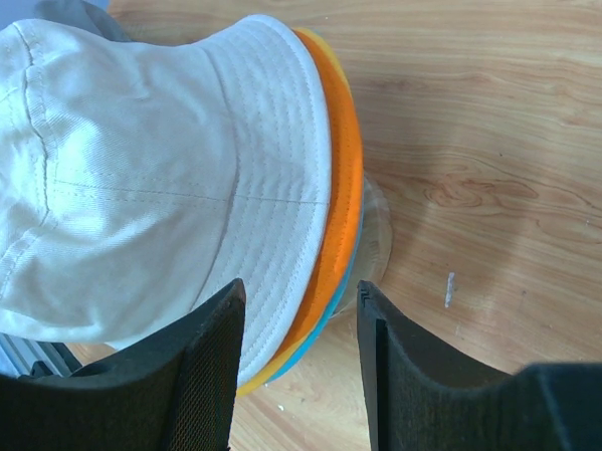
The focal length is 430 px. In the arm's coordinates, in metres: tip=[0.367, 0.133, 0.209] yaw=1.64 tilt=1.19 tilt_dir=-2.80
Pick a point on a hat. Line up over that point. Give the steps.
Hat: pixel (115, 172)
Spot straight below the gripper: (466, 318)
Gap right in the picture ≈ -0.070 m
Gap up in the picture ≈ 0.049 m
Picture right, in the arm's axes = (cos(yaw), sin(yaw)) = (cos(1.64), sin(1.64)) = (-0.069, 0.998)
Picture up, in the arm's axes = (-sin(yaw), cos(yaw)) = (-0.998, -0.069)
Move = gap right × picture right + gap up × picture up = -0.070 × (-0.069, 0.998) + 0.049 × (-0.998, -0.069) = (-0.044, -0.073) m
Target = tip + move = (0.367, 0.133) + (-0.044, -0.073) = (0.323, 0.060) m
Length of the move = √((-0.044)² + (-0.073)²) = 0.085 m
Lined up to begin with (within 0.02 m)? 0.085 ≥ 0.02, so no
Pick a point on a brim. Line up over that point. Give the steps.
Brim: pixel (346, 202)
Spot straight below the gripper: (466, 318)
Gap right in the picture ≈ -0.017 m
Gap up in the picture ≈ 0.052 m
Picture right, in the arm's axes = (cos(yaw), sin(yaw)) = (cos(1.64), sin(1.64)) = (-0.069, 0.998)
Picture up, in the arm's axes = (-sin(yaw), cos(yaw)) = (-0.998, -0.069)
Move = gap right × picture right + gap up × picture up = -0.017 × (-0.069, 0.998) + 0.052 × (-0.998, -0.069) = (-0.051, -0.021) m
Target = tip + move = (0.367, 0.133) + (-0.051, -0.021) = (0.316, 0.112) m
Length of the move = √((-0.051)² + (-0.021)²) = 0.055 m
Lined up to begin with (within 0.02 m)? 0.055 ≥ 0.02, so no
